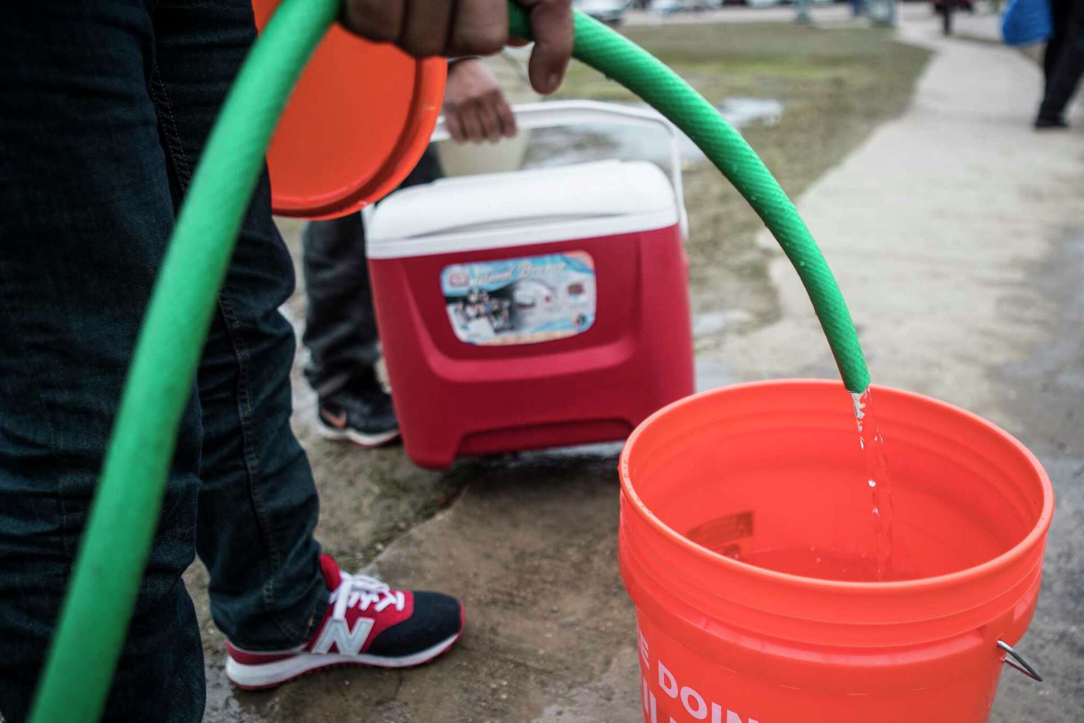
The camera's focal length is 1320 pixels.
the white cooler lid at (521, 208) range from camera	175.5cm
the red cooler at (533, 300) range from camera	179.2cm
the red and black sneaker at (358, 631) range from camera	156.4cm
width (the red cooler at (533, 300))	43.4cm
